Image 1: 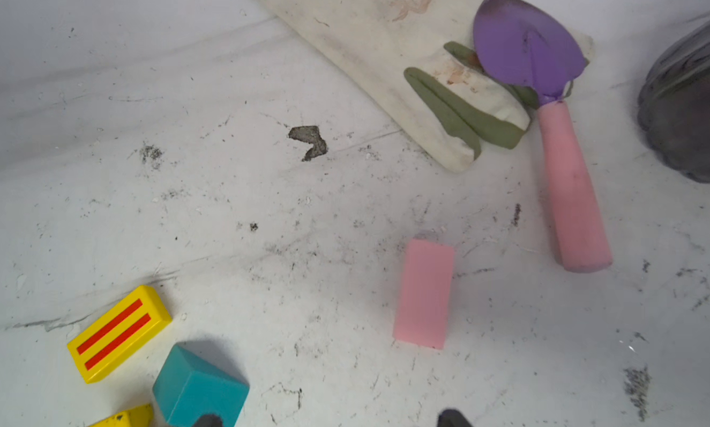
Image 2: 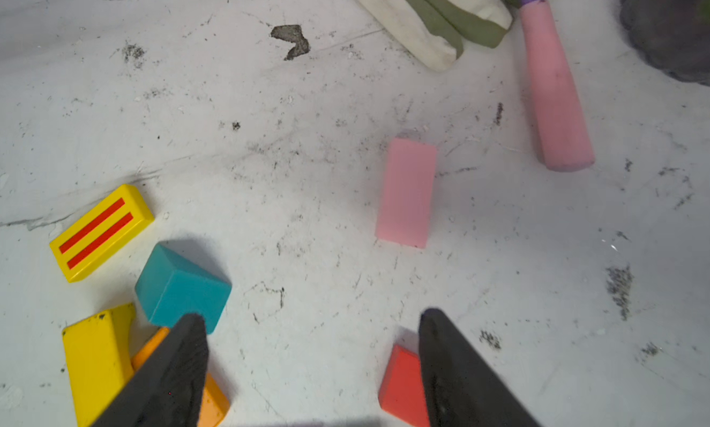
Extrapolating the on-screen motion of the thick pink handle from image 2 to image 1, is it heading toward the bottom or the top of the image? the bottom
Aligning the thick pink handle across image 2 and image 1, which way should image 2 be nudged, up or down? down
